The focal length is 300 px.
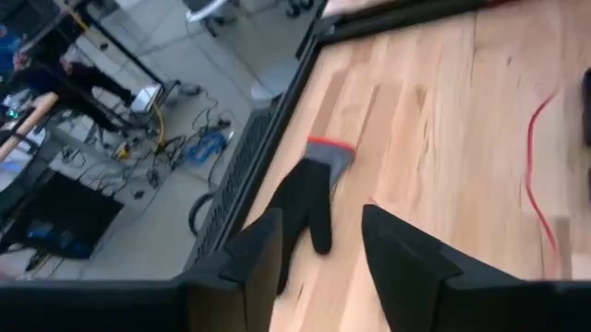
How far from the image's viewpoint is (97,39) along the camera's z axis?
7.001 feet

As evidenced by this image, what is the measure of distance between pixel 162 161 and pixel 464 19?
216.4cm

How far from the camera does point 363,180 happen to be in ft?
1.236

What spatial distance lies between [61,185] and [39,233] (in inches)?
12.13

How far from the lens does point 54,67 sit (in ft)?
6.827

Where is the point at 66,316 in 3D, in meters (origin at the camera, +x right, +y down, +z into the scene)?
(-0.027, 0.018, 0.035)

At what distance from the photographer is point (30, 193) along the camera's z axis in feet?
5.852

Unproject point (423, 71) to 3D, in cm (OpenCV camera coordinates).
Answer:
(17.9, -14.0, 42.5)

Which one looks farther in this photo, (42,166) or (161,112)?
(161,112)

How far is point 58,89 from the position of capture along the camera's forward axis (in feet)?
7.094

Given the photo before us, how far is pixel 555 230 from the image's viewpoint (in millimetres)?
253

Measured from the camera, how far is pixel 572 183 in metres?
0.265

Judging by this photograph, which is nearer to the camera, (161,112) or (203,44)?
(161,112)

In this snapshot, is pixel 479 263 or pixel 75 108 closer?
pixel 479 263

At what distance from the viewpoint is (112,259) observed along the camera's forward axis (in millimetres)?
1856

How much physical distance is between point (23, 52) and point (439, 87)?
2517 mm

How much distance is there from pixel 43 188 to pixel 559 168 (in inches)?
92.86

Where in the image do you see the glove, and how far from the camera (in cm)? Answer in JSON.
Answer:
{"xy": [309, 199], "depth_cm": 37.8}
